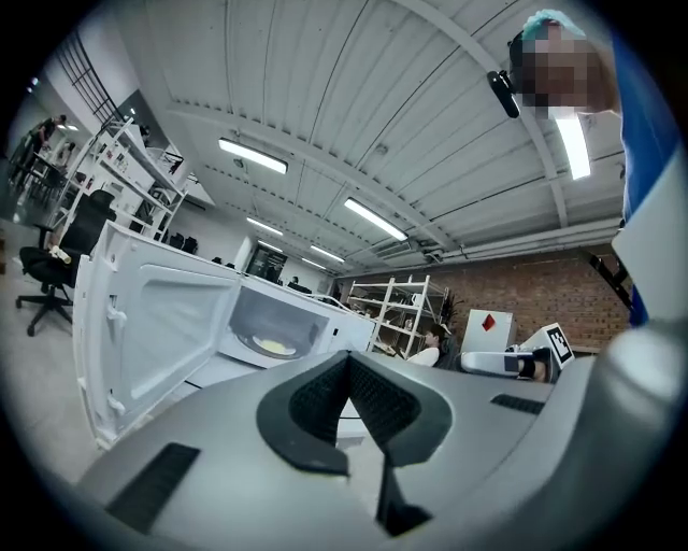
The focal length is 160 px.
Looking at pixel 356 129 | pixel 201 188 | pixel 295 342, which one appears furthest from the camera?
pixel 201 188

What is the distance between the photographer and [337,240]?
4.281 metres

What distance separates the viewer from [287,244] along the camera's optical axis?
4387mm

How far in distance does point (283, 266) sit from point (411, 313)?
132.93 inches

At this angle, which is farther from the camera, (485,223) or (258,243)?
(258,243)

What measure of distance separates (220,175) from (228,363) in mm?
4440

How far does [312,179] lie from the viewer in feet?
8.301

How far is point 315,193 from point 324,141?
3.944 ft

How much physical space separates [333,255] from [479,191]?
11.716ft

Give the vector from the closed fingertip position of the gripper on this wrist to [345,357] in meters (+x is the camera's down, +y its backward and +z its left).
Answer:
(0.003, 0.010, 0.007)

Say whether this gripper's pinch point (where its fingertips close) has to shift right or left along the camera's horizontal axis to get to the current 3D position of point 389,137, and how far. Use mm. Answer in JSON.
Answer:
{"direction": "right", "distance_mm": 491}

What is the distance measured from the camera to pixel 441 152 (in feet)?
4.441

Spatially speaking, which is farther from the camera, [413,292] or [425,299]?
[413,292]

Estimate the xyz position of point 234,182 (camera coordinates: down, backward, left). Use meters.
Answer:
(-2.134, -3.081, 2.558)

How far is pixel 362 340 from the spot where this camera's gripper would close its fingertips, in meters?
0.399

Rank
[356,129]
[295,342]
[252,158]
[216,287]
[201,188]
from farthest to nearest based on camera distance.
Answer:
[201,188]
[252,158]
[356,129]
[295,342]
[216,287]

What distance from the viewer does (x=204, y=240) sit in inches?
149.89

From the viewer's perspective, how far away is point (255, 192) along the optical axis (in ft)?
10.656

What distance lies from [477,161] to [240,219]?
531.3cm

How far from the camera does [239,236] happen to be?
161.75 inches

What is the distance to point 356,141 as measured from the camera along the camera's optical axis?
1630 millimetres

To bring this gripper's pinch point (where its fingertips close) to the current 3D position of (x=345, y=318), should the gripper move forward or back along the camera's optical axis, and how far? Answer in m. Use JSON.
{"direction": "forward", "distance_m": 0.385}

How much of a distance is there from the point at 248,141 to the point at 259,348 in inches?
111.72

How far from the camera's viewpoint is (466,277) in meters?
2.438

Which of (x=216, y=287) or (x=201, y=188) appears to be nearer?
(x=216, y=287)

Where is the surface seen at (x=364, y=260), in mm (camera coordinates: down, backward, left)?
(-356, -4572, -589)

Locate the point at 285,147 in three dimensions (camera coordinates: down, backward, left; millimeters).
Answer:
(-1686, -1787, 789)
